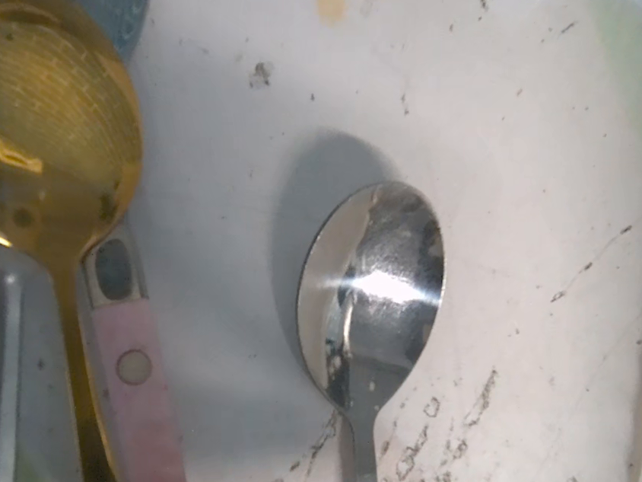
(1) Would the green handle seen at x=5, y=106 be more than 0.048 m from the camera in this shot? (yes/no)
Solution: yes
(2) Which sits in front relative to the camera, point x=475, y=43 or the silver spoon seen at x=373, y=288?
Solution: silver spoon seen at x=373, y=288
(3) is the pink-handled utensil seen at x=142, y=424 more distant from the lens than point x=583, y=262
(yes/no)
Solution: no
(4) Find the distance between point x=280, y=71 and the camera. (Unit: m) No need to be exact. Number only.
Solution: 0.12
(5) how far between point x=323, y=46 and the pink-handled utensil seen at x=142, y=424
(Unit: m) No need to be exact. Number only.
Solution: 0.09
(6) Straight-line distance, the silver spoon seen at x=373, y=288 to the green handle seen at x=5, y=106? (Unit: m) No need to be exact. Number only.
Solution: 0.07
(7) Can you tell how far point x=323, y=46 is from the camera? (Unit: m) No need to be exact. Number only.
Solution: 0.13
